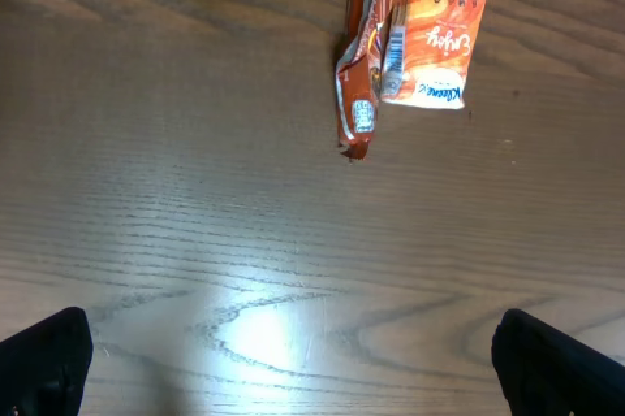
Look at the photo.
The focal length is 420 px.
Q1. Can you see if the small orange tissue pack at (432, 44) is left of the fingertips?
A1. no

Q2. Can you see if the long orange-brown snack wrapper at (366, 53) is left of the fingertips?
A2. no

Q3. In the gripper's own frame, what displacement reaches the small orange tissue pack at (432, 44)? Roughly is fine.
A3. The gripper should go 9 centimeters right, 3 centimeters up and 20 centimeters forward.

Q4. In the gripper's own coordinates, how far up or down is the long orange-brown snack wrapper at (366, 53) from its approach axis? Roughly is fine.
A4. Move the gripper 3 centimeters up.

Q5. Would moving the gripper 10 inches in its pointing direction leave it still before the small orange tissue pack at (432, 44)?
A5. no

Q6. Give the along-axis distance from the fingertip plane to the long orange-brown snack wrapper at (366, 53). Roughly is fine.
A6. 19 centimeters ahead.

